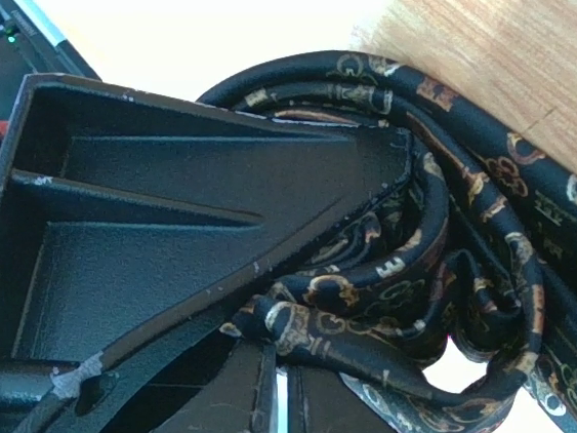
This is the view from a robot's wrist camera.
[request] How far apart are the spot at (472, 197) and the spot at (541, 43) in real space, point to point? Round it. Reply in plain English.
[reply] Taking depth into account, the spot at (472, 197) and the spot at (541, 43) are 3 centimeters apart.
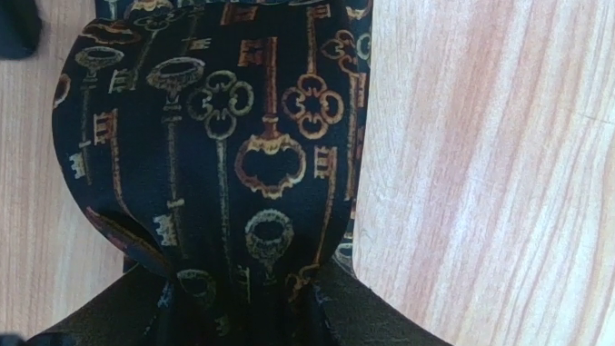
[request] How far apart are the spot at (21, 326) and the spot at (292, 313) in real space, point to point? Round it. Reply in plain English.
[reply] Taking depth into account, the spot at (21, 326) and the spot at (292, 313) are 10 centimeters apart.
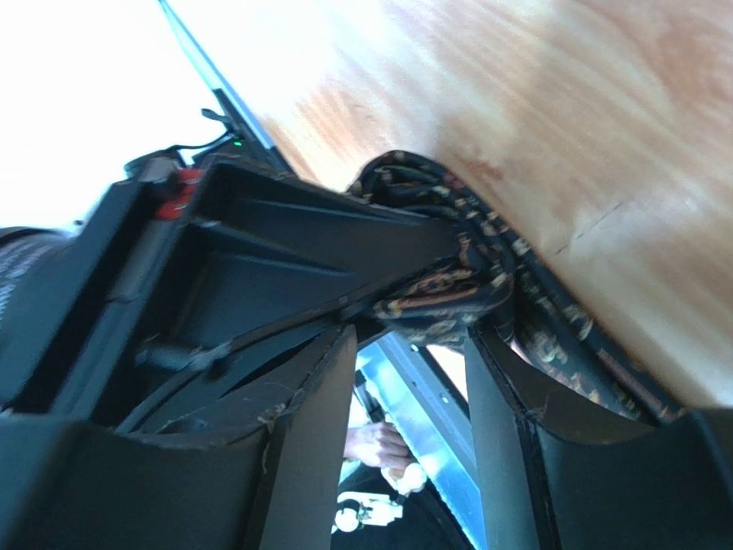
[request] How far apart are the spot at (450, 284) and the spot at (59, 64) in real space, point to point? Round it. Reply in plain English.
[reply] Taking depth into account, the spot at (450, 284) and the spot at (59, 64) are 80 centimeters apart.
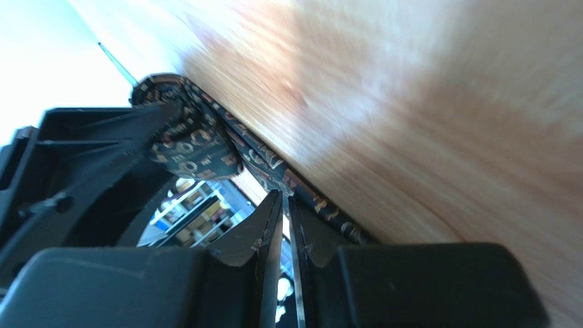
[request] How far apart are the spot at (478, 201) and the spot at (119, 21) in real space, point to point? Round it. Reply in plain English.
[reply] Taking depth into account, the spot at (478, 201) and the spot at (119, 21) are 29 centimeters apart.
